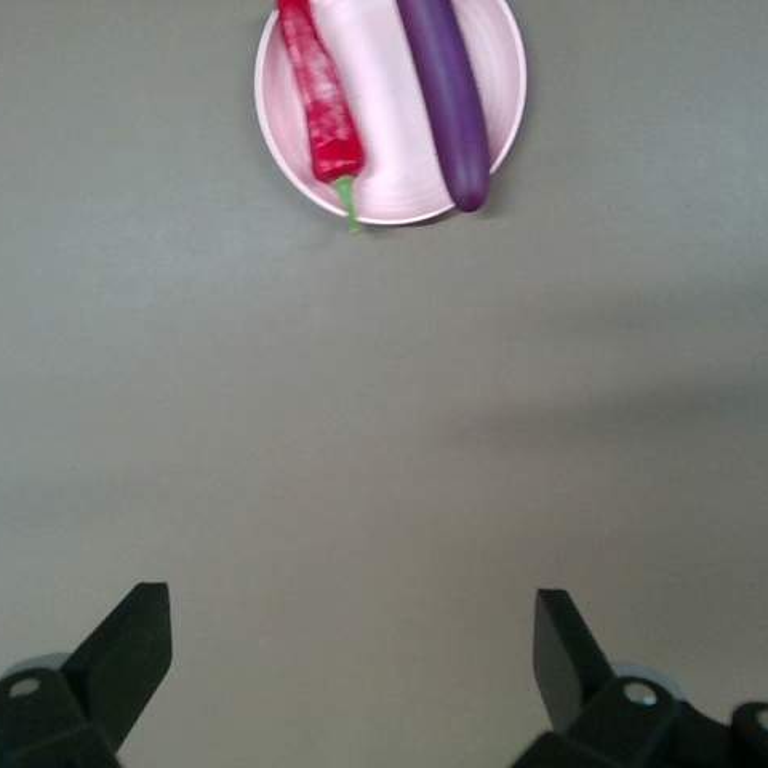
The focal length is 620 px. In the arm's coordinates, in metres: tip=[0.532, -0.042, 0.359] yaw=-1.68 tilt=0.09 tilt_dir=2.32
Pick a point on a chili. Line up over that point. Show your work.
Chili: pixel (320, 103)
Where the gripper would land: (404, 398)
Error right in the image ≈ -0.055 m
Error up in the image ≈ 0.225 m
Image right, in the arm's axes = (cos(yaw), sin(yaw)) = (cos(-1.68), sin(-1.68)) = (-0.109, -0.994)
Image up, in the arm's axes = (-sin(yaw), cos(yaw)) = (0.994, -0.109)
Move = error right * image right + error up * image up = -0.055 * (-0.109, -0.994) + 0.225 * (0.994, -0.109) = (0.230, 0.030) m
Target = tip + move = (0.532, -0.042) + (0.230, 0.030) = (0.762, -0.012) m
Length of the move = sqrt(0.230^2 + 0.030^2) = 0.232 m
Already lined up (within 0.02 m)? 0.232 >= 0.02, so no
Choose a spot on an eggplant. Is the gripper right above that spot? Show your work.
Eggplant: pixel (442, 88)
Where the gripper would land: (404, 398)
Error right in the image ≈ 0.033 m
Error up in the image ≈ 0.226 m
Image right, in the arm's axes = (cos(yaw), sin(yaw)) = (cos(-1.68), sin(-1.68)) = (-0.109, -0.994)
Image up, in the arm's axes = (-sin(yaw), cos(yaw)) = (0.994, -0.109)
Move = error right * image right + error up * image up = 0.033 * (-0.109, -0.994) + 0.226 * (0.994, -0.109) = (0.221, -0.057) m
Target = tip + move = (0.532, -0.042) + (0.221, -0.057) = (0.753, -0.099) m
Length of the move = sqrt(0.221^2 + (-0.057)^2) = 0.228 m
Lined up (within 0.02 m)? 0.228 >= 0.02, so no
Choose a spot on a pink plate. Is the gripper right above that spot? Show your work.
Pink plate: pixel (391, 168)
Where the gripper would land: (404, 398)
Error right in the image ≈ -0.007 m
Error up in the image ≈ 0.183 m
Image right, in the arm's axes = (cos(yaw), sin(yaw)) = (cos(-1.68), sin(-1.68)) = (-0.109, -0.994)
Image up, in the arm's axes = (-sin(yaw), cos(yaw)) = (0.994, -0.109)
Move = error right * image right + error up * image up = -0.007 * (-0.109, -0.994) + 0.183 * (0.994, -0.109) = (0.183, -0.013) m
Target = tip + move = (0.532, -0.042) + (0.183, -0.013) = (0.715, -0.055) m
Length of the move = sqrt(0.183^2 + (-0.013)^2) = 0.183 m
Lined up (within 0.02 m)? 0.183 >= 0.02, so no
